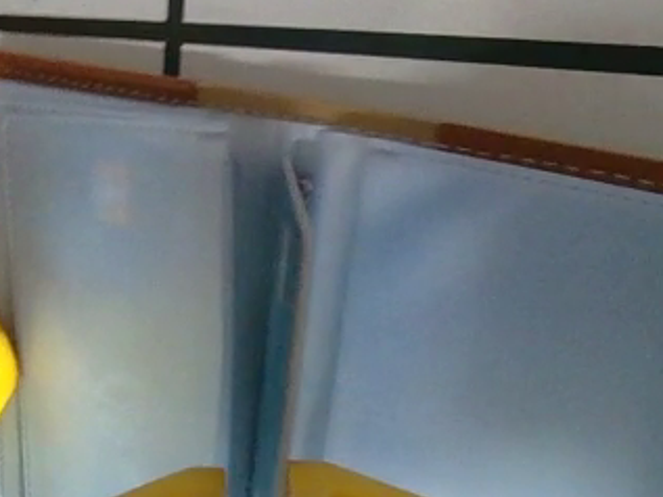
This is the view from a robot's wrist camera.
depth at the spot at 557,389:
0.119 metres
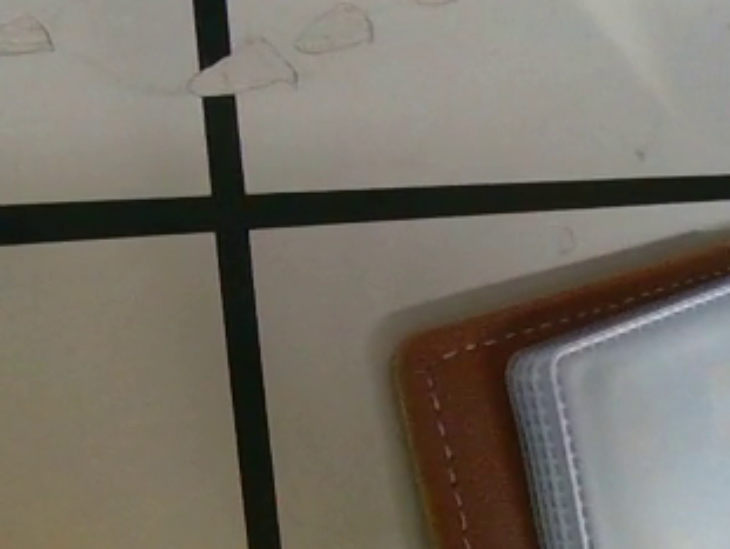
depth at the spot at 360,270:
0.111 metres
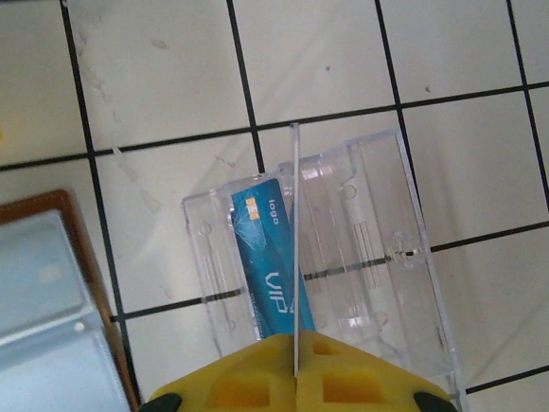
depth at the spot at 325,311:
0.238 metres
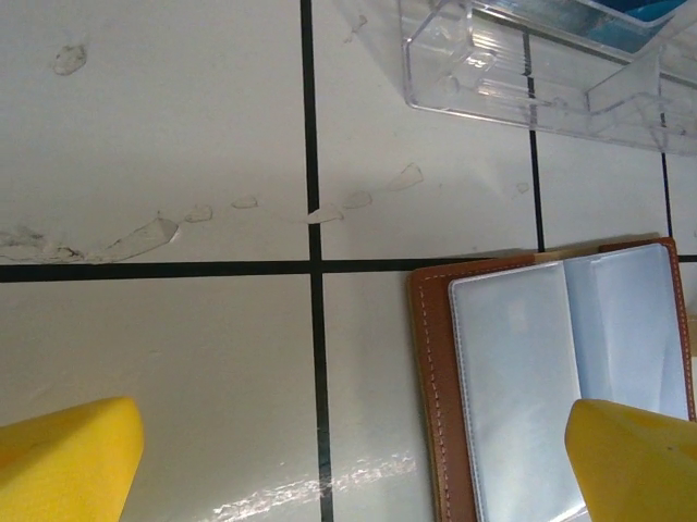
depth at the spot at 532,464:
0.152 metres
